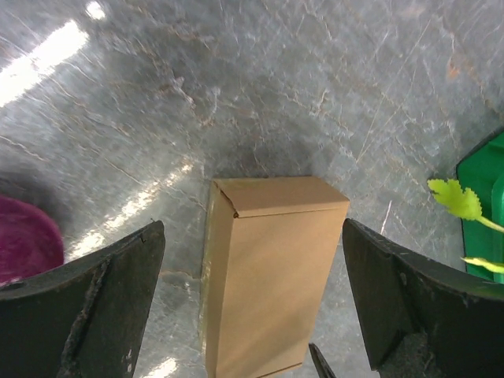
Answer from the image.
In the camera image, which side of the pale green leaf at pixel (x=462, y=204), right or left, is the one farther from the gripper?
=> right
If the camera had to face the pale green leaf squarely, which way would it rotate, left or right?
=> right
